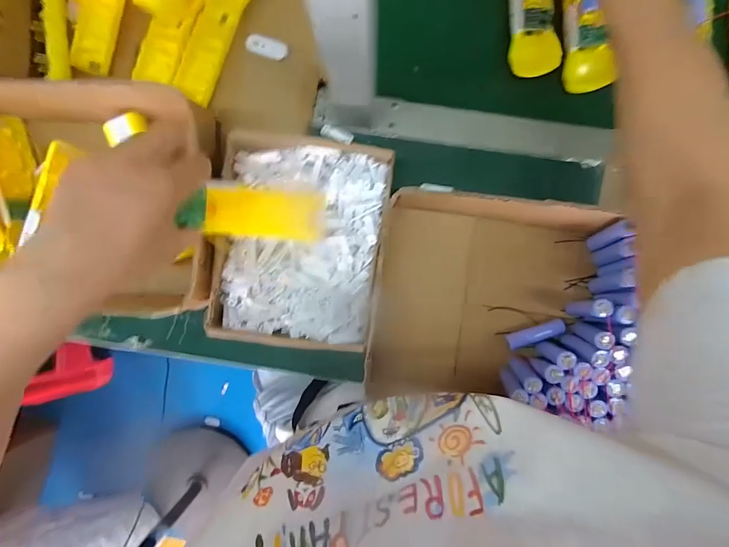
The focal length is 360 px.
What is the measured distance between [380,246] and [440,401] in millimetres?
158

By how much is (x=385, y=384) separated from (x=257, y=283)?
0.212 meters

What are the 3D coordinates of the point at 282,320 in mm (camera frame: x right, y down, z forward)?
(-86, 50, 383)

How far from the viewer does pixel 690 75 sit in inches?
10.02

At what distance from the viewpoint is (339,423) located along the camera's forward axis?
0.928ft

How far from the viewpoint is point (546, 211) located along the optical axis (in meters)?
0.361

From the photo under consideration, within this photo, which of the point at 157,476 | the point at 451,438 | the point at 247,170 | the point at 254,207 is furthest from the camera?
the point at 157,476

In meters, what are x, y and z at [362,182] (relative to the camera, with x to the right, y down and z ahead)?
(-0.002, -0.094, 0.377)

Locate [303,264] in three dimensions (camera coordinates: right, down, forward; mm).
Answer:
(-67, -9, 403)

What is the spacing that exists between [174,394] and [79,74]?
0.904 m

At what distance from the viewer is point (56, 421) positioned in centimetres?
116.4

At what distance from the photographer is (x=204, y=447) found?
114.9 cm

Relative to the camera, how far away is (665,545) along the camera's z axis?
164 mm

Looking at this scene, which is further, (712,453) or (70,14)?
(70,14)

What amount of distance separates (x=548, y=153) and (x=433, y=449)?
1.202ft

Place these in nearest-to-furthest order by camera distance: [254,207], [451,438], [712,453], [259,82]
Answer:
[712,453], [451,438], [254,207], [259,82]

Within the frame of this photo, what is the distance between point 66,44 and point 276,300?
0.377 m

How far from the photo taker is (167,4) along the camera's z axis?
406 mm

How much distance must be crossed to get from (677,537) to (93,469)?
1.657 meters

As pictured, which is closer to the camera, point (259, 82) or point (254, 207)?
point (254, 207)

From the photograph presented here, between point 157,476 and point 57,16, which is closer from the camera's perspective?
point 57,16

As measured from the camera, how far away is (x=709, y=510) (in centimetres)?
15.9

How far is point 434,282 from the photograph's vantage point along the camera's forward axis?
1.523ft
